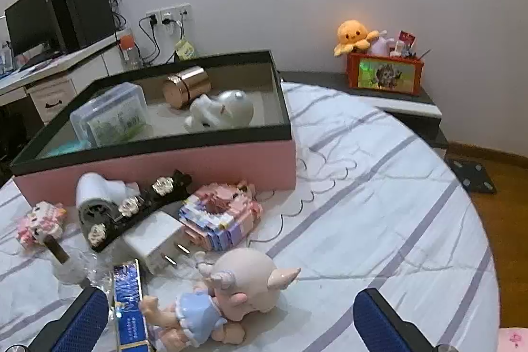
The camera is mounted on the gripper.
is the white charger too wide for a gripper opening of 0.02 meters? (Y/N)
Y
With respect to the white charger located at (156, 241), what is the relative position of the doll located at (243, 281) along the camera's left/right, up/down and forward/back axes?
0.057 meters right, 0.016 meters down, 0.045 meters back
